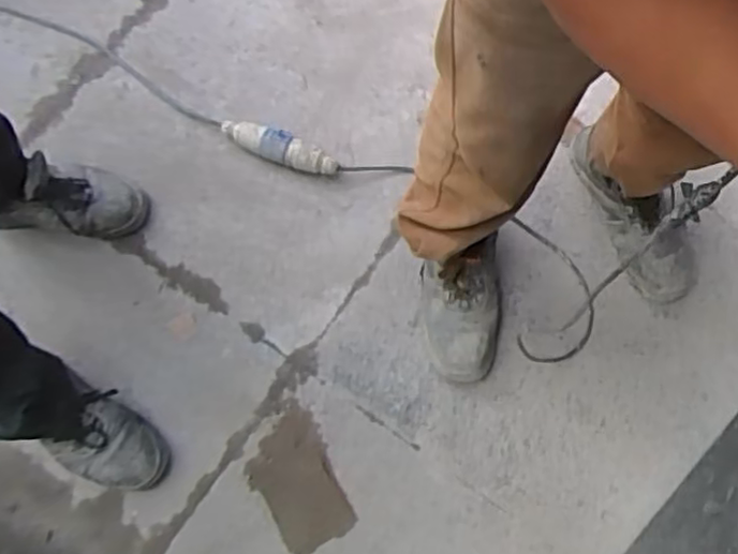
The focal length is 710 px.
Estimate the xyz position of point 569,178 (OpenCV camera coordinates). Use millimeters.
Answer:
(332, -164, 1155)

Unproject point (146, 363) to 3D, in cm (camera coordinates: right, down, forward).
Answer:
(-33.5, 13.3, 113.3)

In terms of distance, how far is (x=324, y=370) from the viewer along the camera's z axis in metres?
1.116

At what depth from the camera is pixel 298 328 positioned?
113.6 cm

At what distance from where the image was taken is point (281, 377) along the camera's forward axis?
1.120 metres

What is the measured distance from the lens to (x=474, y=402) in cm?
107.4

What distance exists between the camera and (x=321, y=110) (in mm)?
1206

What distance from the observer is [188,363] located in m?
1.136

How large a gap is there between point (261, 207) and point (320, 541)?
530 millimetres

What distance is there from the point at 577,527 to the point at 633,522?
0.271ft

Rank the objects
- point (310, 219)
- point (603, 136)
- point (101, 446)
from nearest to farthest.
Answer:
point (603, 136), point (101, 446), point (310, 219)

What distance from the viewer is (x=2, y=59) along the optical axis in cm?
125.5

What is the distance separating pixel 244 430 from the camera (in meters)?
1.105

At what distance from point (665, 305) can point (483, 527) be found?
446mm

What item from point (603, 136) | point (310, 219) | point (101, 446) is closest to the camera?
point (603, 136)

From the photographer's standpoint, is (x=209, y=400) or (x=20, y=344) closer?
(x=20, y=344)

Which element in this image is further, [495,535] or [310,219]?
[310,219]

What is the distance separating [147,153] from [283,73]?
0.844ft

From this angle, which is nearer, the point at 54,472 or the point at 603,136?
the point at 603,136

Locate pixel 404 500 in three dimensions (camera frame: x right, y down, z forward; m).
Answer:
(0.054, 0.330, 1.046)

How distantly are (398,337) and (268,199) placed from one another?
0.312 metres

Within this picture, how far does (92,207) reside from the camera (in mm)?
1146

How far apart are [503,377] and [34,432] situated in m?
0.655
